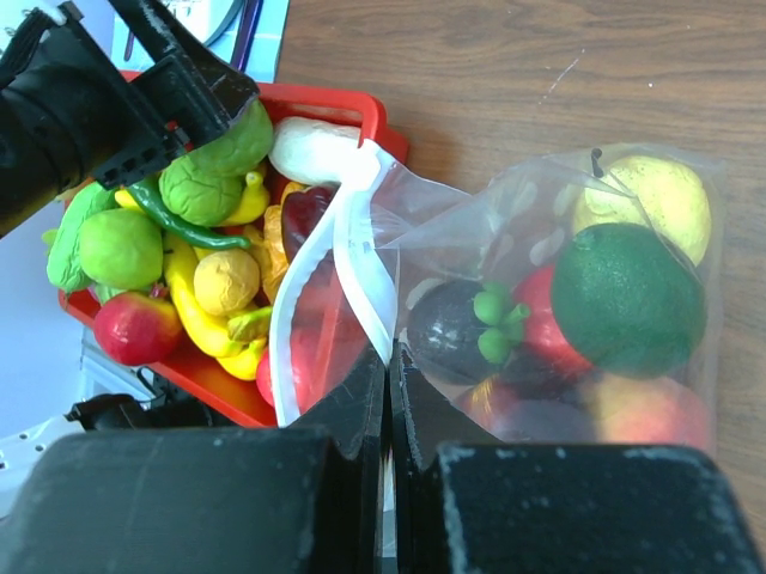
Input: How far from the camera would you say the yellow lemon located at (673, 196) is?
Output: 9.6 inches or so.
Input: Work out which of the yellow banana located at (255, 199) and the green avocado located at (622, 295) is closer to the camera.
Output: The green avocado.
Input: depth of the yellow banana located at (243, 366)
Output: Maybe 17.5 inches.
